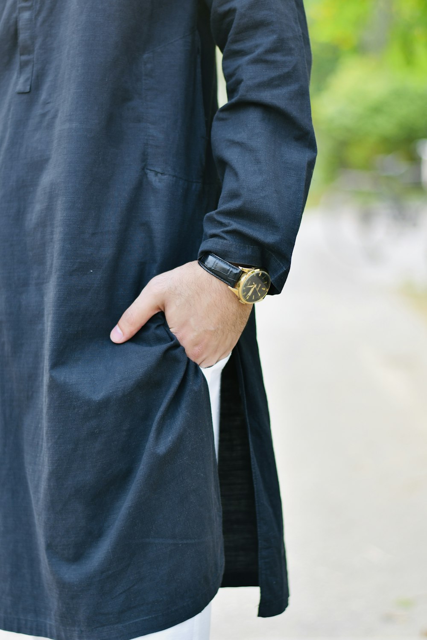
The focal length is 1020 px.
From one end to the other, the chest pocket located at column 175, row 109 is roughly 14 cm.
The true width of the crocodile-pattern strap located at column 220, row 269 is 2 cm.
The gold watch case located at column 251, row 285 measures 4 cm across.
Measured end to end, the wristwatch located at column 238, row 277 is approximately 7 cm.
